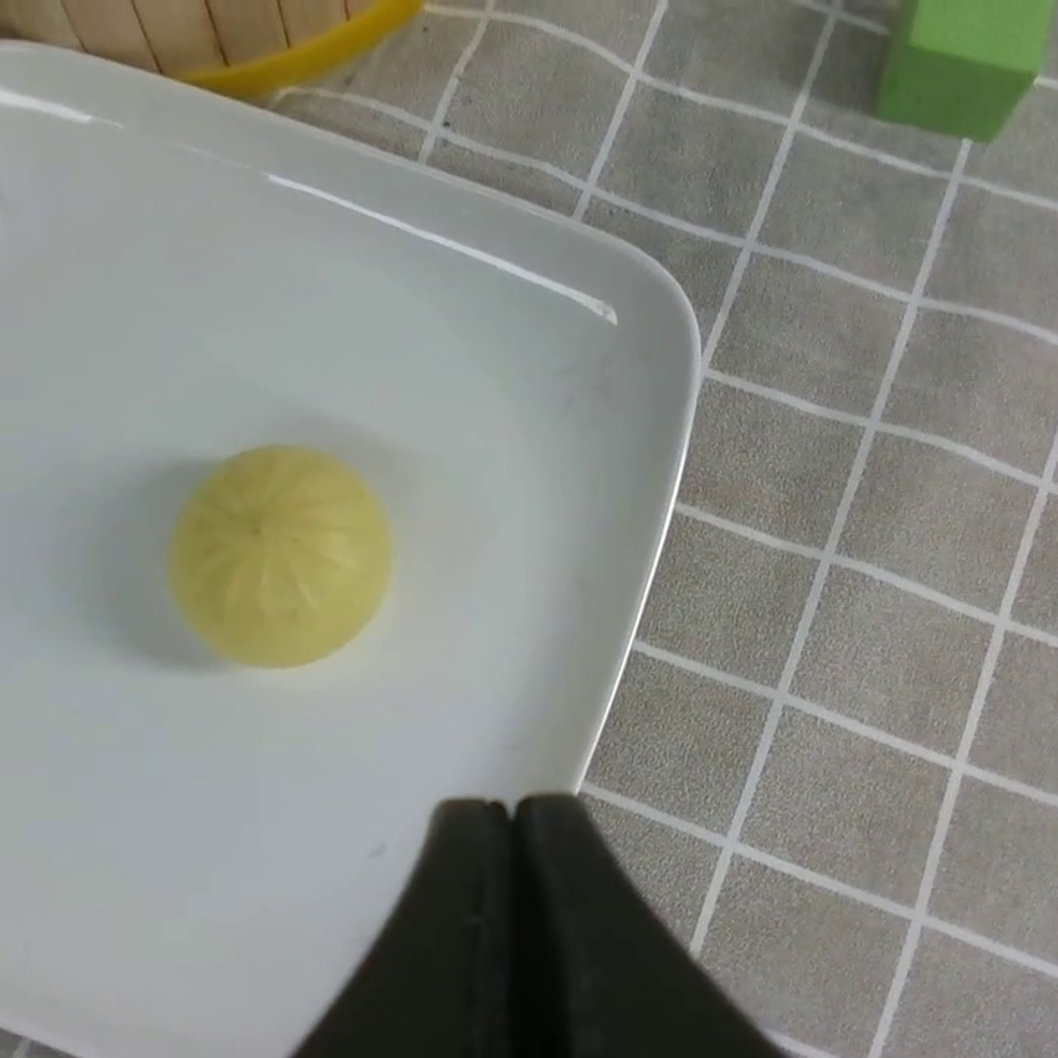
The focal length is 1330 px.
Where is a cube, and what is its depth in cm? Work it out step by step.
Pixel: (961, 105)
Edge pixels: (889, 45), (1036, 74)
Size in the image = sqrt((1036 - 889)^2 + (74 - 45)^2) = 150 px
Physical size: about 3.9 cm
Depth = focal length * physical size / size in the image = 1330 * 3.9 / 150 = 34.6 cm
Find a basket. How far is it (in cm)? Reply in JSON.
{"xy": [237, 46], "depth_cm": 38.1}
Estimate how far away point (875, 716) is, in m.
0.349
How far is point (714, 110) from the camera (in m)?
0.396
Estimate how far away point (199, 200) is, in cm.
37.7
